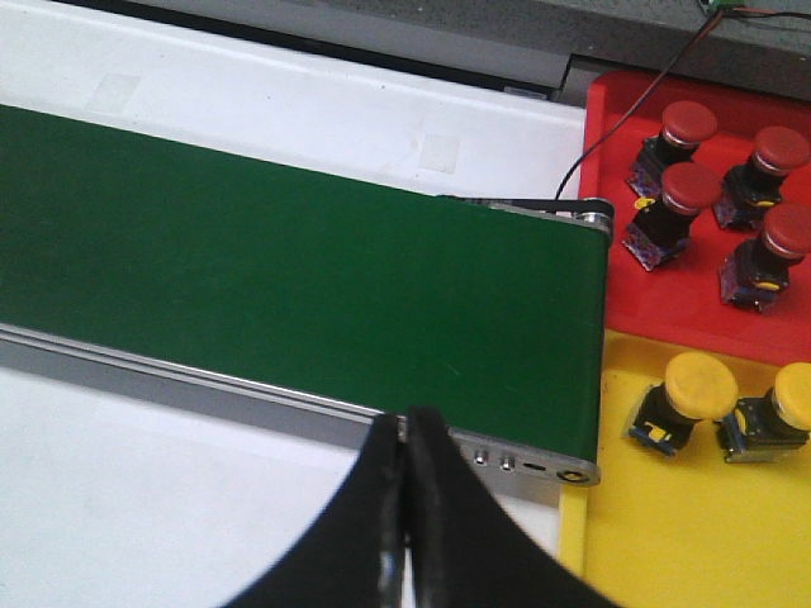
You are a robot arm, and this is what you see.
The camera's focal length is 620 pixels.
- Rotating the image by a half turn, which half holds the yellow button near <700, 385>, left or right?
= left
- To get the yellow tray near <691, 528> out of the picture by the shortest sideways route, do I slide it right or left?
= right
